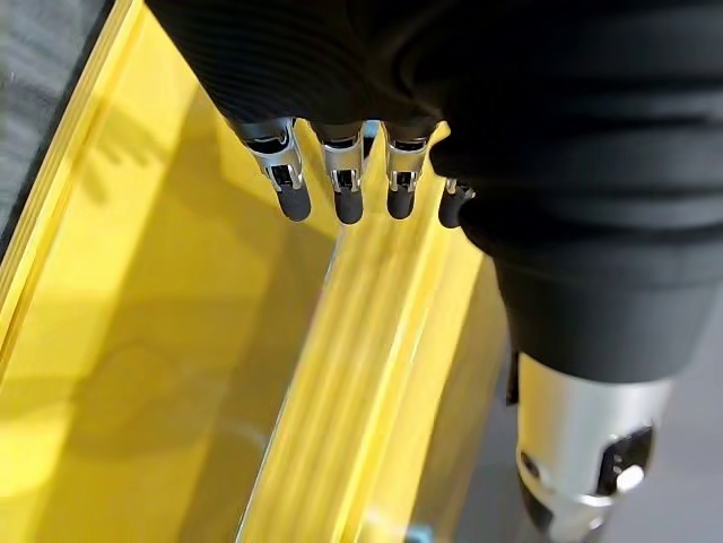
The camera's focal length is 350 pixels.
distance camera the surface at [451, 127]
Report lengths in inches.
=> Roughly 2.4 inches.
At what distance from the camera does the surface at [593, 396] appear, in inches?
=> Maybe 2.5 inches.
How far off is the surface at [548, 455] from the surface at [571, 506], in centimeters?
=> It comes to 1.3 centimeters.
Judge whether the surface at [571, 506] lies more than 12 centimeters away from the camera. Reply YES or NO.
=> NO
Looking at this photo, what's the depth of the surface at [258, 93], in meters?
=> I'd estimate 0.081 meters.
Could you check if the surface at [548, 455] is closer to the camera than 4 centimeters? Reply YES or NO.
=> NO
